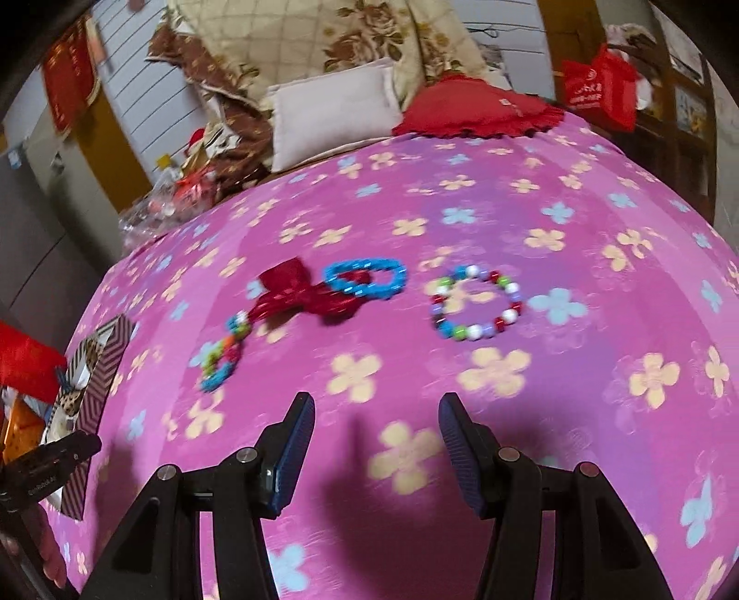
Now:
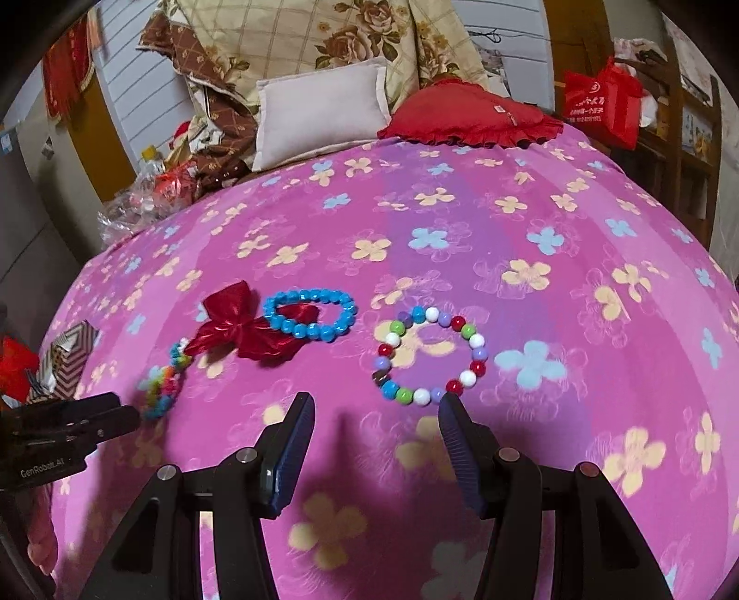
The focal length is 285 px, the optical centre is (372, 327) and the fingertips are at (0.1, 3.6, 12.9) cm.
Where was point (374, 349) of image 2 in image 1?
[428, 301]
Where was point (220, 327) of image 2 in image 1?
[280, 295]
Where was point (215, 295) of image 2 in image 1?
[270, 270]
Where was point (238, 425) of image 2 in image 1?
[307, 376]
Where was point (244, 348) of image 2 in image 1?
[308, 310]
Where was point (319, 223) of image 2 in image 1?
[356, 209]
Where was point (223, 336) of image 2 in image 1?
[284, 303]
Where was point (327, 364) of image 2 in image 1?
[388, 316]
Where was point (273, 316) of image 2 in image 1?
[334, 280]
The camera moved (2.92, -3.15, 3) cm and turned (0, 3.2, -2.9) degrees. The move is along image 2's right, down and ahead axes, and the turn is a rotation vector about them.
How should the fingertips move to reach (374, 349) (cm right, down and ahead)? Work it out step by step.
Same point in image 1: (428, 301)
Lens distortion: small
Without the rotation = (428, 301) rotated by (0, -3.2, 2.9) degrees = (413, 304)
Disparity in y = 304 − 349 = -45 px
Pixels from centre = 304 − 327 = -23 px
Depth = (focal length × move down − pixels from centre × move ahead) / disparity = (285 × (-3.15) − (-23) × 3) / (-45) = (-897.75 − (-69)) / (-45) = -828.75 / (-45) = 18.4 cm
Right of the camera = (x − centre x) × depth / focal length = (374 − 372) × 18.4 / 285 = 0.1 cm
Down from the camera = (y − centre y) × depth / focal length = (349 − 327) × 18.4 / 285 = 1.4 cm
From the fingertips = (right, down, depth) − fingertips = (0.1, 1.4, 18.4) − (0.1, 3.6, 12.9) = (0.0, -2.2, 5.5) cm
If I closed now, would that point be between the fingertips? no
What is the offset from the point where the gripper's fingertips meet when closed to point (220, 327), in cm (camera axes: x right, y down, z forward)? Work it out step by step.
Same point in image 1: (280, 295)
Lens distortion: too large to triangulate
Estimated depth ≈ 19.9 cm
Right of the camera ≈ -11.8 cm
Down from the camera ≈ 0.0 cm
From the fingertips = (right, down, depth) − fingertips = (-11.8, 0.0, 19.9) − (0.1, 3.6, 12.9) = (-11.9, -3.6, 7.0) cm
If I closed now, would that point be between the fingertips? no
